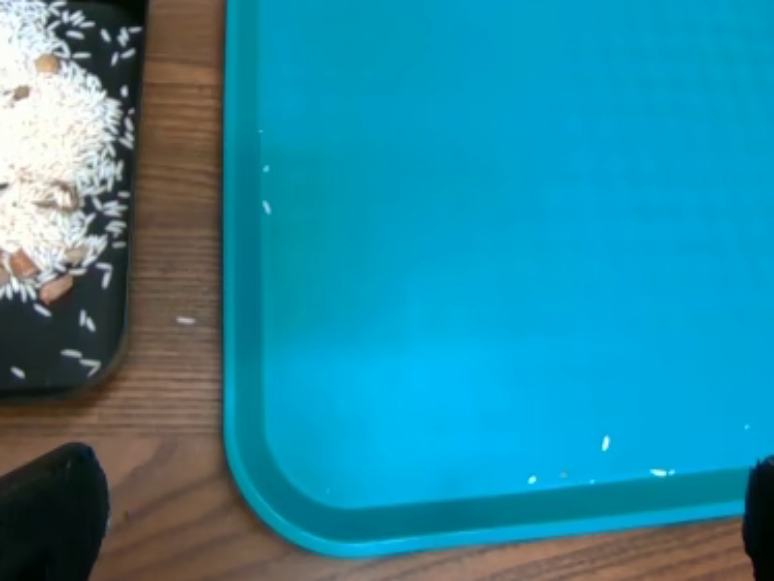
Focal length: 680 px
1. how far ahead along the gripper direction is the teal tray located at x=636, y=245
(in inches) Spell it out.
eight inches
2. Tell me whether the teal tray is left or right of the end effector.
right
